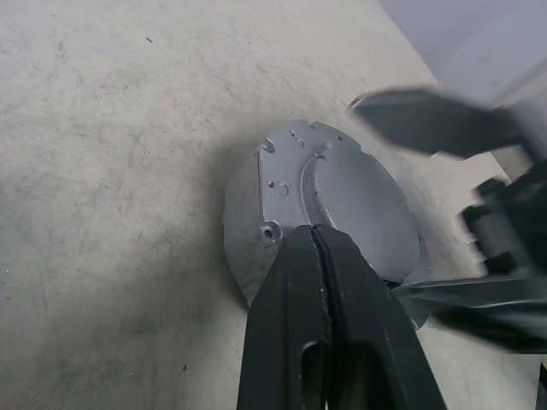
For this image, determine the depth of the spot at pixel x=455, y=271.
217 millimeters.
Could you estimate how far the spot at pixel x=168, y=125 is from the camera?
The camera is 125 millimeters from the spot at pixel x=168, y=125.
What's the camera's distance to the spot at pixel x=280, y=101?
Maybe 179 millimeters.
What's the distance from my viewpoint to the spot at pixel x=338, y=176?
128 millimeters or so.
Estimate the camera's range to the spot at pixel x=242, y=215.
The spot at pixel x=242, y=215 sits about 110 millimeters away.
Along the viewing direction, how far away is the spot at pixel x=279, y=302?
I'd estimate 65 millimeters.
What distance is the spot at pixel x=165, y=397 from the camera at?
Somewhere near 86 millimeters.
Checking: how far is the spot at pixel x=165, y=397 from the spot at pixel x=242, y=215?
Somewhere around 55 millimeters.
